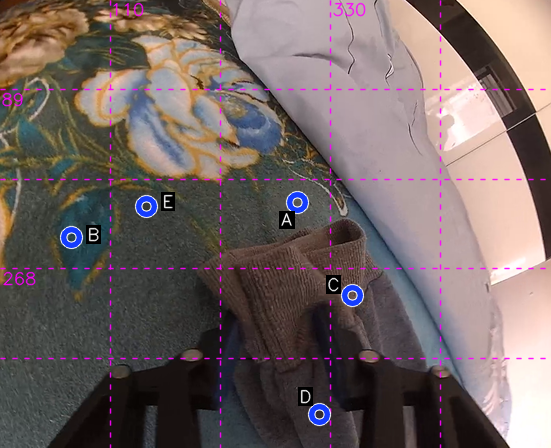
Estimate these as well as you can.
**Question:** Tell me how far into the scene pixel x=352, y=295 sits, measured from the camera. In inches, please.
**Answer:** 5.1 inches

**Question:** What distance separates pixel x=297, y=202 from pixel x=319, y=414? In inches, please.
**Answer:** 5.9 inches

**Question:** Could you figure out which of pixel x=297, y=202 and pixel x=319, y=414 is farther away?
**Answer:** pixel x=297, y=202

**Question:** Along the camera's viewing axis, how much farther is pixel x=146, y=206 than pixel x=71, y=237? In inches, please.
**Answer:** 1.3 inches

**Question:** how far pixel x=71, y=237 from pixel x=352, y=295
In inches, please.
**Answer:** 5.9 inches

